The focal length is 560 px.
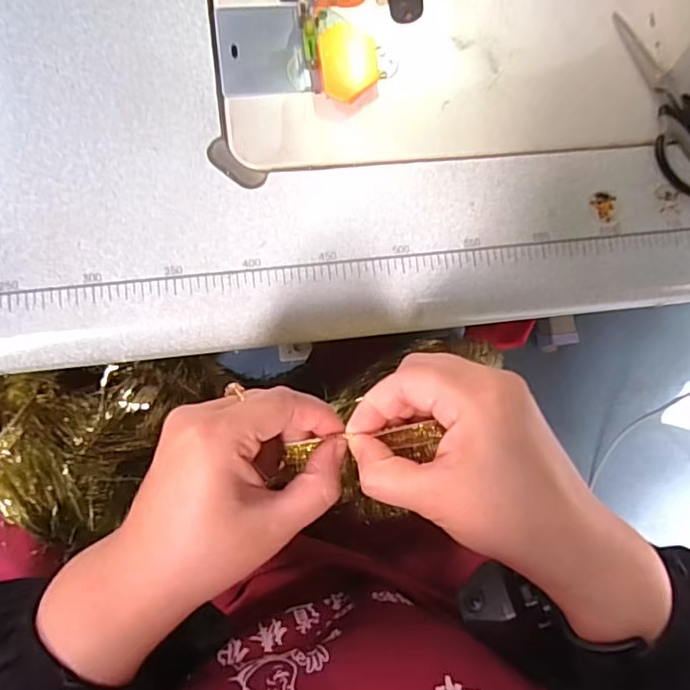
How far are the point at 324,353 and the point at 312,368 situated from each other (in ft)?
0.07

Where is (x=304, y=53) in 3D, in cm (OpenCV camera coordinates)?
(-2.8, -20.4, 39.2)

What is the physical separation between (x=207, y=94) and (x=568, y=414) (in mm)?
935

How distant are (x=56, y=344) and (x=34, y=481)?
0.376 feet

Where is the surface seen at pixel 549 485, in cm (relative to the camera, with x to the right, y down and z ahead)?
(8.6, 5.9, 23.5)

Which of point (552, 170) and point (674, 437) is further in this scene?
point (674, 437)

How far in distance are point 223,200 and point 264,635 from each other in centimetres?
28.7

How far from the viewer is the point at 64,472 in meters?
0.42

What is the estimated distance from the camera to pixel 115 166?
0.37 metres

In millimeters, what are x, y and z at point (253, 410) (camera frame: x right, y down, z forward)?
(-40, 29, 248)

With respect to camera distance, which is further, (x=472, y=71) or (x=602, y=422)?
(x=602, y=422)

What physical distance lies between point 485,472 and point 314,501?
0.08 metres

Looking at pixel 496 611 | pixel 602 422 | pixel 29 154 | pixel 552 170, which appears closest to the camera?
pixel 496 611

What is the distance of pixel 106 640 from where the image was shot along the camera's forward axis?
24.0cm

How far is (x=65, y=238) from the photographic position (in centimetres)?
35.8

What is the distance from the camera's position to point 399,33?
39.9 centimetres

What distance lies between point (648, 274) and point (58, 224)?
41.1cm

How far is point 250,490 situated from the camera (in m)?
0.25

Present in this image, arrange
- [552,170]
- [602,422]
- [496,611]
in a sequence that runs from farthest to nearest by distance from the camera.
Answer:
[602,422], [552,170], [496,611]

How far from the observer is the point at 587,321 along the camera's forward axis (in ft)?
3.60

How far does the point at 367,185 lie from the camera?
0.39 m

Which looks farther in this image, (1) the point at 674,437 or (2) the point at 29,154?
(1) the point at 674,437

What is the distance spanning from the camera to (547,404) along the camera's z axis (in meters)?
1.08
